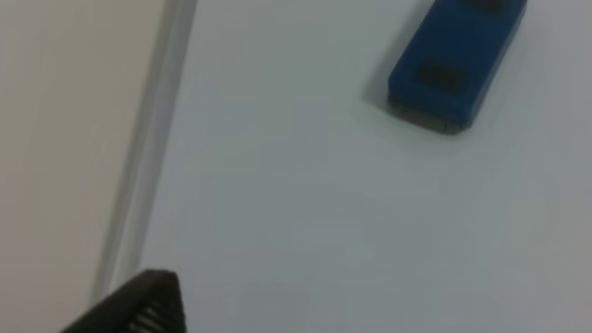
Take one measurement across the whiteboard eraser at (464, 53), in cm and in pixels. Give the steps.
True size ≈ 5.1 cm
Edges: (416, 31), (496, 68)
Apparent size = sqrt((496 - 416)^2 + (68 - 31)^2) = 88 px
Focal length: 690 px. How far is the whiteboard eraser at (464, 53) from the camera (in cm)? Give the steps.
Depth = focal length * true size / apparent size = 690 * 5.1 / 88 = 40.0 cm
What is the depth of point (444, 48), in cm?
39.3
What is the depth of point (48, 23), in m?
0.450
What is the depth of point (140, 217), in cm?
37.9
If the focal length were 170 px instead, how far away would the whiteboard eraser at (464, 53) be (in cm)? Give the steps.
Depth = focal length * true size / apparent size = 170 * 5.1 / 88 = 9.9 cm
